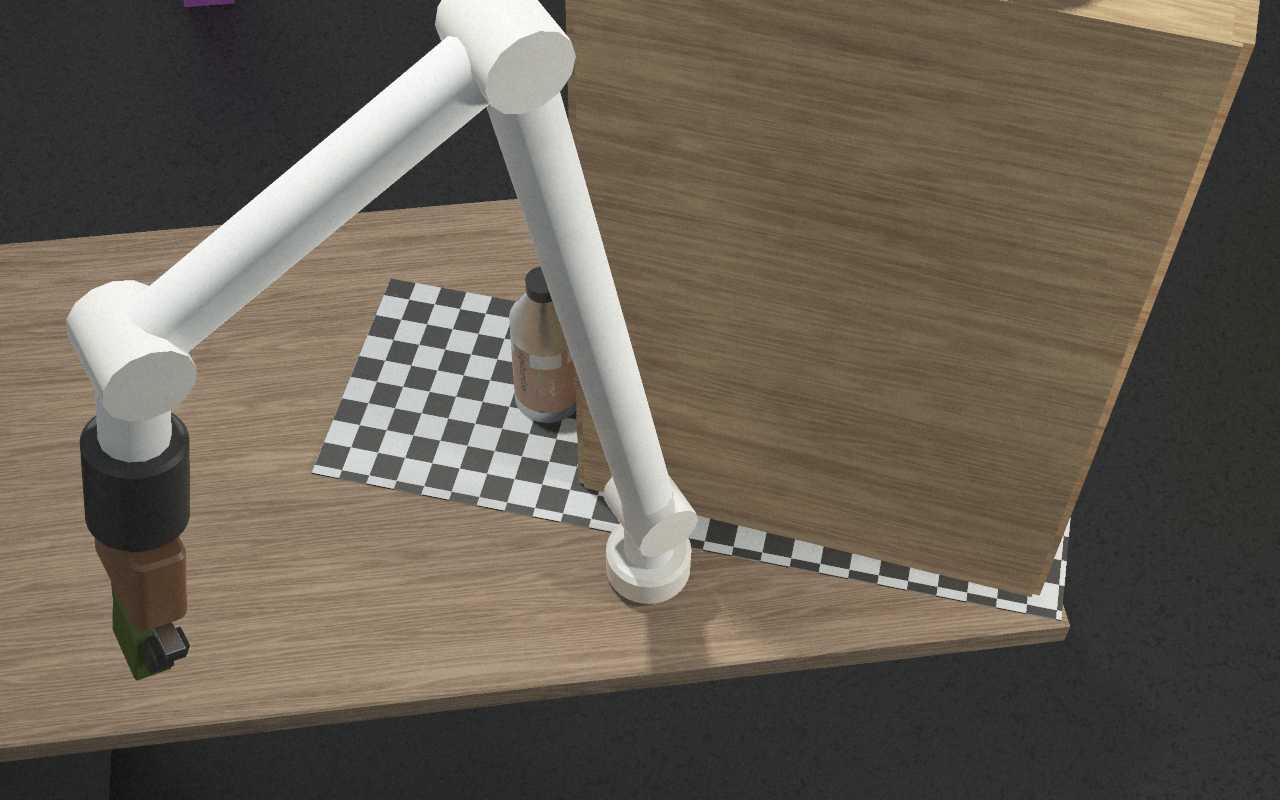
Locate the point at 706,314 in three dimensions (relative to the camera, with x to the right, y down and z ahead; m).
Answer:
(0.050, -0.064, 1.302)

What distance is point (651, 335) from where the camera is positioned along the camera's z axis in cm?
134.0

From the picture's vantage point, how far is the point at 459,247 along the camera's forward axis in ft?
5.598

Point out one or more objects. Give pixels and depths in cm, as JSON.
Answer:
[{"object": "bottle", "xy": [540, 355], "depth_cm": 150.0}]

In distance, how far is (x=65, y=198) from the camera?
2.923 metres

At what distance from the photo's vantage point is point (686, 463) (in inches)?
57.62

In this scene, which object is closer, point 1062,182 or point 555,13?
point 1062,182

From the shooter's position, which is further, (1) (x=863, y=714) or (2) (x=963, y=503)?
(1) (x=863, y=714)

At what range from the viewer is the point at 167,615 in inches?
43.21

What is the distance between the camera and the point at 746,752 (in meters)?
2.338

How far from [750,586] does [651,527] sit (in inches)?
5.92

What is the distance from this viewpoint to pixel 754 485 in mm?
1461

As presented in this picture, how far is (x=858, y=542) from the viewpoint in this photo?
1.485m

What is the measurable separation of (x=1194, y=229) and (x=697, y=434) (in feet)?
5.768

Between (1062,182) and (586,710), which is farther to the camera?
(586,710)

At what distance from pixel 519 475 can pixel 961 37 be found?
2.150ft

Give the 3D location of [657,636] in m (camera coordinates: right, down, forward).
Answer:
(0.015, 0.197, 1.452)

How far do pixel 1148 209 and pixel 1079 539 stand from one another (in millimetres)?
1519
